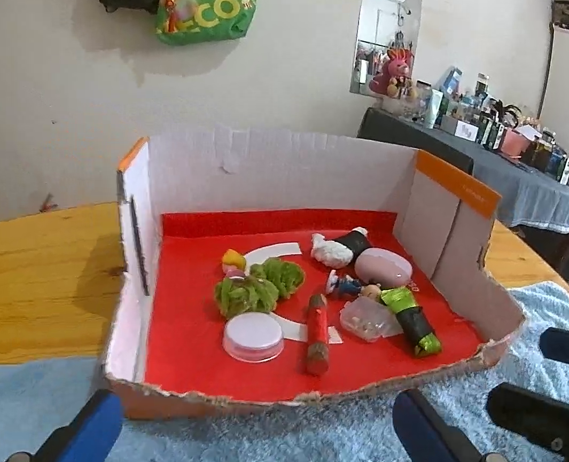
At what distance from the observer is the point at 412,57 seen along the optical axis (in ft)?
4.075

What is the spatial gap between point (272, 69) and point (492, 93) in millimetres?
1154

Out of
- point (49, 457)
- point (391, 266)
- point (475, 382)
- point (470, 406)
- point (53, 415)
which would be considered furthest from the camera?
point (391, 266)

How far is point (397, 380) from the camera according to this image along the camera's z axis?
14.1 centimetres

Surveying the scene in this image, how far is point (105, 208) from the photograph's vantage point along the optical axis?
1.268 feet

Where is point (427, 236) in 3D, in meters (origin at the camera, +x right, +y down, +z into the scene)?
(0.148, 0.001, 0.318)

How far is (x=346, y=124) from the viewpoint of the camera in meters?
1.389

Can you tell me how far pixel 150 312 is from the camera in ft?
0.736

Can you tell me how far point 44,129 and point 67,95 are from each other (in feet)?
0.565

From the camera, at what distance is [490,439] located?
154mm

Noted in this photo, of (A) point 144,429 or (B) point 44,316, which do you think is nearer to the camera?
(A) point 144,429

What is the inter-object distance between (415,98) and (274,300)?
1278 millimetres

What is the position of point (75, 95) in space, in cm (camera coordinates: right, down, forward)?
(-78.7, -58.2, 102.9)

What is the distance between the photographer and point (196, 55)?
1096 mm

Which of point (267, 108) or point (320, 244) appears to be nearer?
point (320, 244)

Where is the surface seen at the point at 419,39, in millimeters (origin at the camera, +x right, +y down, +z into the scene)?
(606, -891, 1213)

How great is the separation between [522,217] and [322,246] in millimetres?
1039

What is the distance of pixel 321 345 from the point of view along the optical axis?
19.2cm

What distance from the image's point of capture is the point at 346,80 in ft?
4.224

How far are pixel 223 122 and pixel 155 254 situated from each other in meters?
1.084

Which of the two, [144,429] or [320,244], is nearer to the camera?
[144,429]

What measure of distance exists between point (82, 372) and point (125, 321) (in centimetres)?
5.0

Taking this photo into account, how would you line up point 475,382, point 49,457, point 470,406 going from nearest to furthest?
point 49,457, point 470,406, point 475,382
